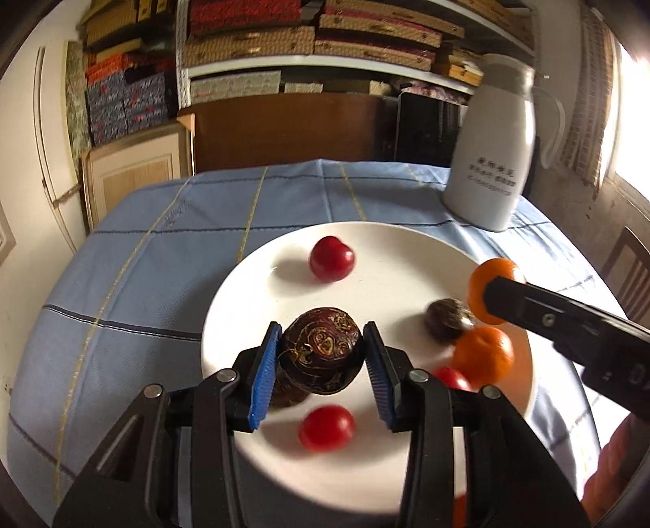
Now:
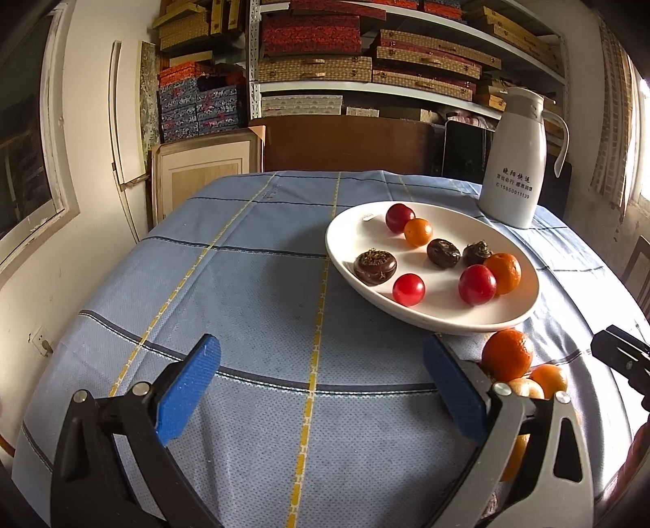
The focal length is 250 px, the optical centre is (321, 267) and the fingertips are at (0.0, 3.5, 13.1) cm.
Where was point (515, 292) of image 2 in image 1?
[503, 383]
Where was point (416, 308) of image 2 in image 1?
[336, 456]
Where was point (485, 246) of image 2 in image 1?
[458, 308]
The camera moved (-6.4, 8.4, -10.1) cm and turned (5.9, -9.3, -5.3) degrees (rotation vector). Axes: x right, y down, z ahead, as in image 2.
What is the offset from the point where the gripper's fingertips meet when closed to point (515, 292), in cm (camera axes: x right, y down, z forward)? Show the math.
In image 1: (503, 383)
Lens distortion: too large to triangulate
Estimated depth ≈ 21.2 cm
Right of the camera ≈ 21.2 cm
Down from the camera ≈ 2.8 cm
From the fingertips = (right, down, depth) - fingertips = (21.2, 2.8, 21.2) - (0.0, 3.5, 13.1) = (21.2, -0.7, 8.1) cm
Between the fingers? no
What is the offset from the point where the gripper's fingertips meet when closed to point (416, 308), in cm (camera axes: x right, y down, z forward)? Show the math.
In image 1: (336, 456)
Lens distortion: too large to triangulate
Estimated depth ≈ 21.0 cm
Right of the camera ≈ 8.4 cm
Down from the camera ≈ 3.7 cm
From the fingertips = (right, down, depth) - fingertips = (8.4, 3.7, 21.0) - (0.0, 3.5, 13.1) = (8.4, 0.2, 7.9) cm
Between the fingers? no
